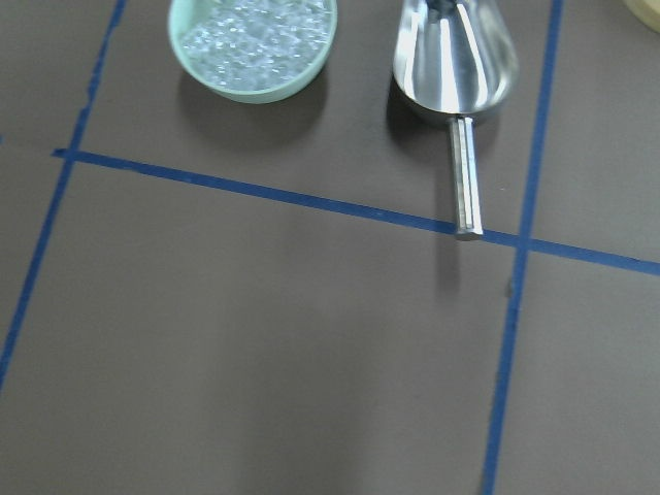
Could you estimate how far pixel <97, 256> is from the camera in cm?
41.5 cm.
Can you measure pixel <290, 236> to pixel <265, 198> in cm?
4.1 cm.
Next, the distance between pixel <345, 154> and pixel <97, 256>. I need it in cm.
23.4 cm.
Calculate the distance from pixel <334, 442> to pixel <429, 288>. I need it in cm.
14.3 cm.
